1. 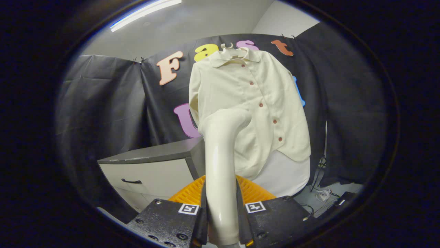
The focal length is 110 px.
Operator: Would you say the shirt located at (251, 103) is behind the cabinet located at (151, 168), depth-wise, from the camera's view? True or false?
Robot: True
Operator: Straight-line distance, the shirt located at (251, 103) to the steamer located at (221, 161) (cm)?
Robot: 31.6 cm
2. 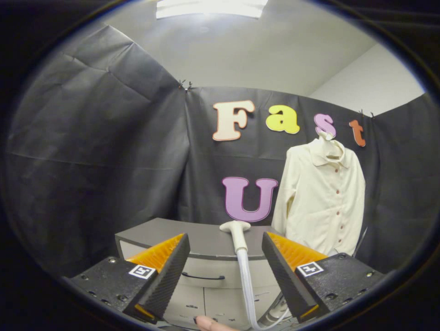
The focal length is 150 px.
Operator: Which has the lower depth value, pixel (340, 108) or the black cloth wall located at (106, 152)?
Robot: The black cloth wall located at (106, 152)
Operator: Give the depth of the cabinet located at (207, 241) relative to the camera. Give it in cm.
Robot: 39.3 cm
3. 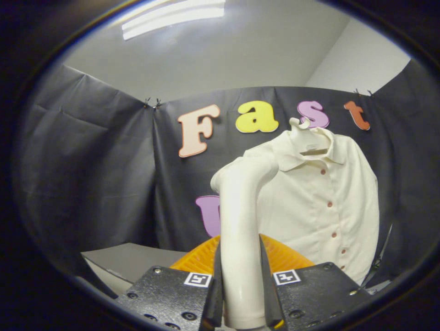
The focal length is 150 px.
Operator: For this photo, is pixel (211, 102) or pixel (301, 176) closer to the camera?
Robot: Pixel (301, 176)
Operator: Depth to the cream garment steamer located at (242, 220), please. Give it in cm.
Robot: 11.2 cm
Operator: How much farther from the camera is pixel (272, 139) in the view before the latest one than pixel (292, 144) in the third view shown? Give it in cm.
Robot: 51.7 cm
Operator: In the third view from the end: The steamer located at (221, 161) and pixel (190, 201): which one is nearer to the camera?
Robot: Pixel (190, 201)
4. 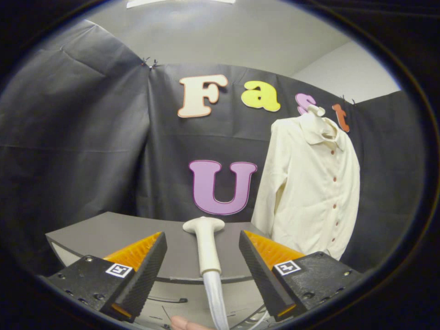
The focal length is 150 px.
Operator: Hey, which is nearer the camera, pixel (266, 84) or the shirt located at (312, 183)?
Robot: The shirt located at (312, 183)
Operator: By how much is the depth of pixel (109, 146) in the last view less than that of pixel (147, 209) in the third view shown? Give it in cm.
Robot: 20.6 cm
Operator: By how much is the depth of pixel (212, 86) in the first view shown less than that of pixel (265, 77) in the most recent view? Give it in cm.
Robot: 42.6 cm
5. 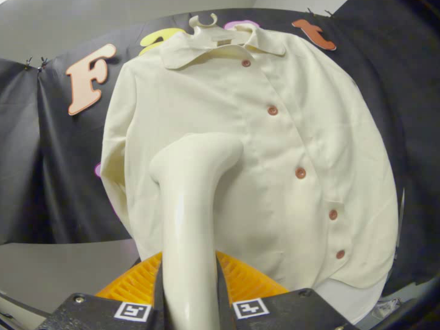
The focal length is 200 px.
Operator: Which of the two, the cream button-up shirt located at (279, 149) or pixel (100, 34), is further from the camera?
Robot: Pixel (100, 34)
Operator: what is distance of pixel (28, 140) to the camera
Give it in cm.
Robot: 48.5 cm
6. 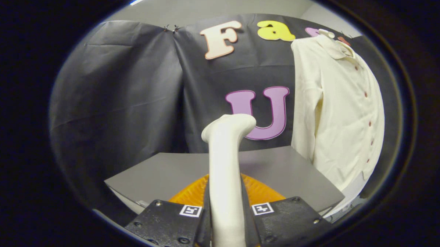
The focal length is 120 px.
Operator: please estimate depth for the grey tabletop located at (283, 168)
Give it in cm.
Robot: 23.0 cm
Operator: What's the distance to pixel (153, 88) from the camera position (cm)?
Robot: 49.0 cm
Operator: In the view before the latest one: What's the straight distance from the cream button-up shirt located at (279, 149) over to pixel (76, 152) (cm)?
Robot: 68.1 cm
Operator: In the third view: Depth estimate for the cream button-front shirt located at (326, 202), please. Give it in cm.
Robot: 28.9 cm
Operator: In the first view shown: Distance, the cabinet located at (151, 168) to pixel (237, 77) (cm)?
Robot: 45.5 cm
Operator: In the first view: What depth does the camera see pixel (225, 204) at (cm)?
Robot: 8.3 cm
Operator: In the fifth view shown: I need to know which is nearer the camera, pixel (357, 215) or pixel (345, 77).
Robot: Pixel (357, 215)
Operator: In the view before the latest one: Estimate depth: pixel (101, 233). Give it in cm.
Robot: 58.7 cm
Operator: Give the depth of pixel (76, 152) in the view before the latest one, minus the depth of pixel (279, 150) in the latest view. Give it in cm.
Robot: 25.9 cm
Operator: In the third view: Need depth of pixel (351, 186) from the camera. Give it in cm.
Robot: 29.1 cm
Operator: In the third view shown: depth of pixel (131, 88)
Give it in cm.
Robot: 166.6 cm
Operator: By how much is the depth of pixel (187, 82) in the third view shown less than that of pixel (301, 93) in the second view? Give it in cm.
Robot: 34.9 cm
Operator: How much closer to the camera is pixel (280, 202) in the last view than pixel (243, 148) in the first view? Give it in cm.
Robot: 31.2 cm
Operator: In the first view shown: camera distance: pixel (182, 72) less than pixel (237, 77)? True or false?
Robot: False
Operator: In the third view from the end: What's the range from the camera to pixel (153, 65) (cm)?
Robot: 71.9 cm
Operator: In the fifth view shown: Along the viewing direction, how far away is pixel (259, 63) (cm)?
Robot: 28.1 cm
